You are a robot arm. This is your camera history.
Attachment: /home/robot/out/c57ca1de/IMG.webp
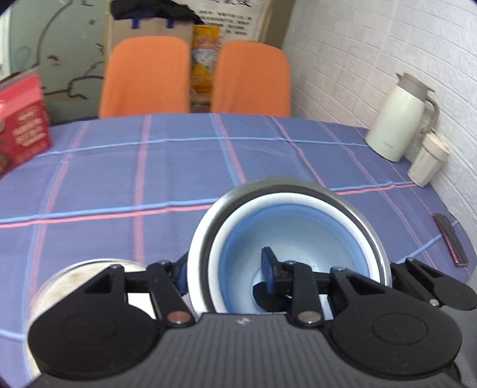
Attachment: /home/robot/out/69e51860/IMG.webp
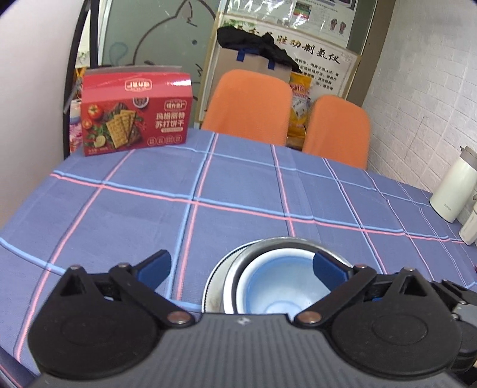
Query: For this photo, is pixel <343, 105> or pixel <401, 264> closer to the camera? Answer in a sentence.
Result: When pixel <343, 105> and pixel <401, 264> are compared by distance to the camera, the closer is pixel <401, 264>.
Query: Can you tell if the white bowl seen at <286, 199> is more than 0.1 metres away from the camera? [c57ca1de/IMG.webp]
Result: yep
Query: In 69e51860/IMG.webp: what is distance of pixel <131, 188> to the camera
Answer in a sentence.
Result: From where the picture was taken, pixel <131, 188> is about 0.311 metres away.
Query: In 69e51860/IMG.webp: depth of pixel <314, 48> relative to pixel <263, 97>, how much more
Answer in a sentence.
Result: Along the optical axis, pixel <314, 48> is offset behind pixel <263, 97> by 0.226 metres.
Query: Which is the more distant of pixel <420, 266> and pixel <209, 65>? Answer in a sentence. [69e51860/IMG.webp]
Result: Depth comparison of pixel <420, 266> and pixel <209, 65>: the farther is pixel <209, 65>.
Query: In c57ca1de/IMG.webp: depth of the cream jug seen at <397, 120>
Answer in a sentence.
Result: The picture puts the cream jug seen at <397, 120> at a depth of 0.472 metres.
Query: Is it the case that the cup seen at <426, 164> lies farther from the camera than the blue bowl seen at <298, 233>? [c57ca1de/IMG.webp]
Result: yep
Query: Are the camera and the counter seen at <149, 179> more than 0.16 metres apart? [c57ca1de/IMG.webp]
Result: yep
